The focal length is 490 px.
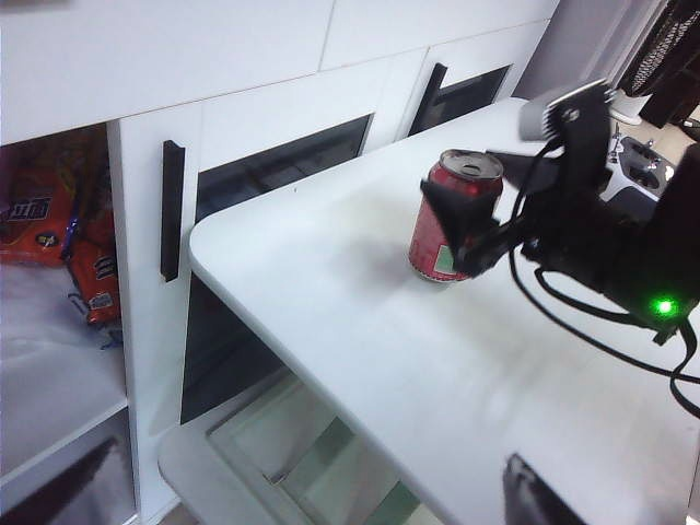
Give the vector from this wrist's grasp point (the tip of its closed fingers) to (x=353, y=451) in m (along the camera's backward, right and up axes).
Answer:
(-0.650, 0.001, -0.243)

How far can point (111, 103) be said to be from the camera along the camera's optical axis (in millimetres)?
330

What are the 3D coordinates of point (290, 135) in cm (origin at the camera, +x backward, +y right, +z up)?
(-50.1, -7.0, 13.0)

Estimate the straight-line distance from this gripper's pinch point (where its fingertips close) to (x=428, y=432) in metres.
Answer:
0.288

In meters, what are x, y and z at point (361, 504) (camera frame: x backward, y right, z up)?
(-0.695, 0.003, -0.336)

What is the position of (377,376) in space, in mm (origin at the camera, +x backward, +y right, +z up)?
(-386, 14, -88)

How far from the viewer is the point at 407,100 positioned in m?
0.637

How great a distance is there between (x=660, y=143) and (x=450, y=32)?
2.822 meters

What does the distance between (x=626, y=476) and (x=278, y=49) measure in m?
0.437

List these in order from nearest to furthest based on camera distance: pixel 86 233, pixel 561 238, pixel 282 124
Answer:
1. pixel 561 238
2. pixel 282 124
3. pixel 86 233

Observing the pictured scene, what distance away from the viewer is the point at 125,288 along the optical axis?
462 millimetres

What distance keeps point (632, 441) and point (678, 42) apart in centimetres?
111.6

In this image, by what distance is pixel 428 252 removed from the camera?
455 millimetres

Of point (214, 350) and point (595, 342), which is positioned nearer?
point (595, 342)

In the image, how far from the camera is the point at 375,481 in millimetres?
721

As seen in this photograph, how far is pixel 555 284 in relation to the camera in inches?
20.64

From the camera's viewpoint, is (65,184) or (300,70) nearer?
(300,70)

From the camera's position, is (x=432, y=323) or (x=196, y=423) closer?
(x=432, y=323)

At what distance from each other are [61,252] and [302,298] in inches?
15.67

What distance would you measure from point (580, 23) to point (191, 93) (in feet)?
2.399

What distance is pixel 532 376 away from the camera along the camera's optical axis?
426mm

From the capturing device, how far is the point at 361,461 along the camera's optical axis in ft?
2.423

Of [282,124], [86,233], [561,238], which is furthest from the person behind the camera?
[86,233]

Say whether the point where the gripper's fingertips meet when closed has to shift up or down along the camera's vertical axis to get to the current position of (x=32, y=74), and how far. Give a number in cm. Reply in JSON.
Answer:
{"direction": "up", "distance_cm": 14.5}

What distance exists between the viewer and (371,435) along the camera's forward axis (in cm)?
35.2

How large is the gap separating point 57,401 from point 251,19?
1.635ft

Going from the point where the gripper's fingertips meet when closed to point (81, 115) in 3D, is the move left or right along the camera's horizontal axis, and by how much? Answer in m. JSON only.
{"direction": "left", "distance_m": 0.169}
